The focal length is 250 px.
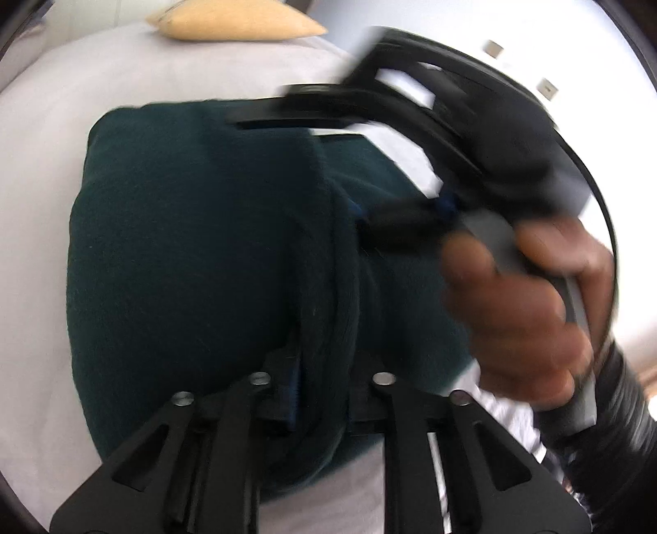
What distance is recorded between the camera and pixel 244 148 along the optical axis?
142 mm

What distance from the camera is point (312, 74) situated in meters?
0.365

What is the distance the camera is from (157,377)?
0.286ft

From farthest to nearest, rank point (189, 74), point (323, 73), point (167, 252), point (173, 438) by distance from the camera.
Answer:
point (323, 73) → point (189, 74) → point (167, 252) → point (173, 438)

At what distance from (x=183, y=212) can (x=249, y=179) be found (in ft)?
0.139

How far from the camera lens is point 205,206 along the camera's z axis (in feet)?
0.414

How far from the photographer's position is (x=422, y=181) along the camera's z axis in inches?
12.15

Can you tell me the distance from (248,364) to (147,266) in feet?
0.224

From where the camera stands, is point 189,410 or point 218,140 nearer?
point 189,410

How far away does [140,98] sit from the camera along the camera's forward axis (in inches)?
8.16

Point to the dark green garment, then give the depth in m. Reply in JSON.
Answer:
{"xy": [197, 246], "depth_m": 0.116}

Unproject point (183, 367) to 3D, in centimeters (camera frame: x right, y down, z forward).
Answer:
(-6.1, 4.4, 9.5)

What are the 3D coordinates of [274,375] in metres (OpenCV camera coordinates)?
(-0.017, 0.039, 0.085)

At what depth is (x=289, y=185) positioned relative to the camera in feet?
0.455

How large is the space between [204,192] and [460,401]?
0.154m

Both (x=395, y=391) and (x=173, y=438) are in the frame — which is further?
(x=395, y=391)

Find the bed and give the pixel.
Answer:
(49, 123)

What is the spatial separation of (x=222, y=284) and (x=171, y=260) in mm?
29

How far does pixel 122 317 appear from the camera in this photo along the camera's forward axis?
0.291 feet
